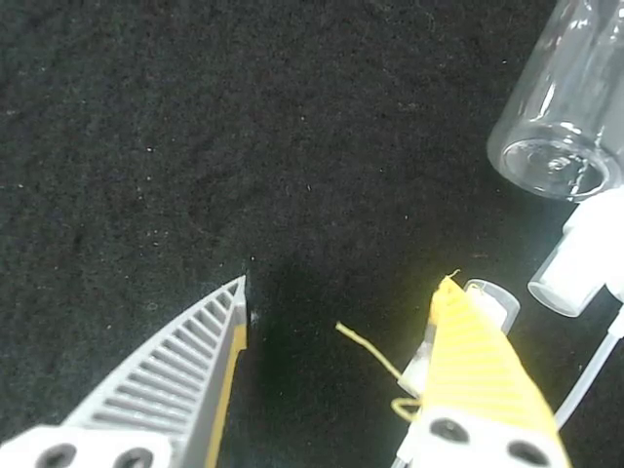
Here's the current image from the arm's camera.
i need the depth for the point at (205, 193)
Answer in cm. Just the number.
14.7

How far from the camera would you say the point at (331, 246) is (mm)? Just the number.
148

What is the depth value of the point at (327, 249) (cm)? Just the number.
14.8

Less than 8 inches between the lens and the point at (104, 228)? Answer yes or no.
yes

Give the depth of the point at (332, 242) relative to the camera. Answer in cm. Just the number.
14.8

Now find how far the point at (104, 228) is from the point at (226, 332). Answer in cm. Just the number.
6.6

